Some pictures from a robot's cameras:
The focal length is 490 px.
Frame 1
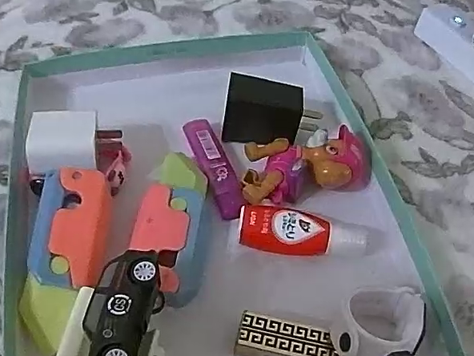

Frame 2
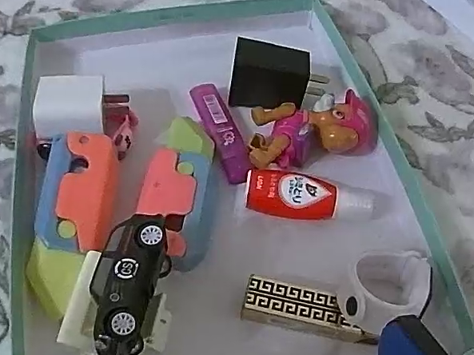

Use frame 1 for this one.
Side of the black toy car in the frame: left.
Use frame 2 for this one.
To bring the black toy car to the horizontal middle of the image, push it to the right.
